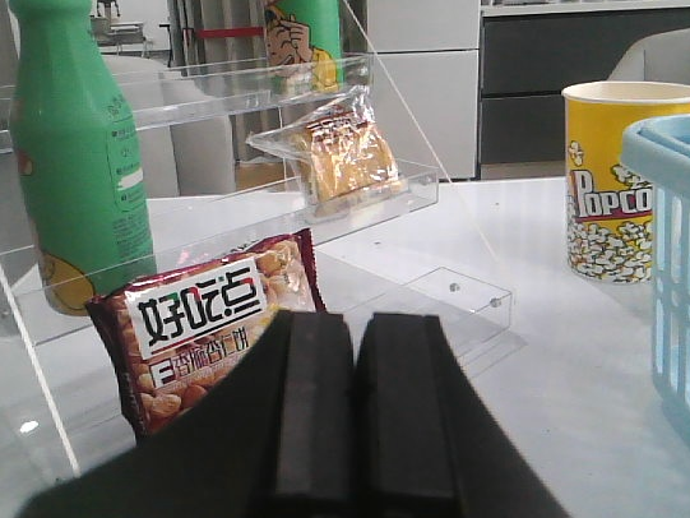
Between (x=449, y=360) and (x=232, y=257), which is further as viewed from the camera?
(x=232, y=257)

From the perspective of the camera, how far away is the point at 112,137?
0.347 m

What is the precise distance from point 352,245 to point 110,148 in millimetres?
408

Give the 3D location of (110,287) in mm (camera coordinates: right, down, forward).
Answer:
(-134, 16, 365)

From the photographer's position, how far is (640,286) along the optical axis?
587 mm

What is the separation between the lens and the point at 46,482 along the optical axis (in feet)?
1.290

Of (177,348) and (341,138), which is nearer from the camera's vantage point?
(177,348)

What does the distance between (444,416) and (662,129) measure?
0.373 m

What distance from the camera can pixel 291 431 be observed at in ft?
0.269

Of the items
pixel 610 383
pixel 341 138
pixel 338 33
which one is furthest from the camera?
pixel 338 33

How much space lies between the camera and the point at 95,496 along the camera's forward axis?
0.062 metres

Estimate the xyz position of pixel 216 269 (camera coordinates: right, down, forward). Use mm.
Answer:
(-75, 6, 368)

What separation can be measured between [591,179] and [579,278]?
4.00 inches

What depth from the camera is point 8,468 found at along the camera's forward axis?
408mm

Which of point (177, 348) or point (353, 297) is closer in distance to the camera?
point (177, 348)

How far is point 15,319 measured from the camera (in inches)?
13.20

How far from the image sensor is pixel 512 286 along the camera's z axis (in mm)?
603

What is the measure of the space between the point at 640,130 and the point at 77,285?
341 millimetres

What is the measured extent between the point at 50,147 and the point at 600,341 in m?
0.417

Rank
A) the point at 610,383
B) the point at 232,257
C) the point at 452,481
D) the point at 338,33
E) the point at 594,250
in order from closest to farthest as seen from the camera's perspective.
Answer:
the point at 452,481 < the point at 232,257 < the point at 610,383 < the point at 338,33 < the point at 594,250

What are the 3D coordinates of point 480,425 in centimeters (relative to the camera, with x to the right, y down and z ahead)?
(1.8, 2.2, 8.3)

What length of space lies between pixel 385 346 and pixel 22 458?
0.397 m

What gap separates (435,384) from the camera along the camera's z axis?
0.091 metres
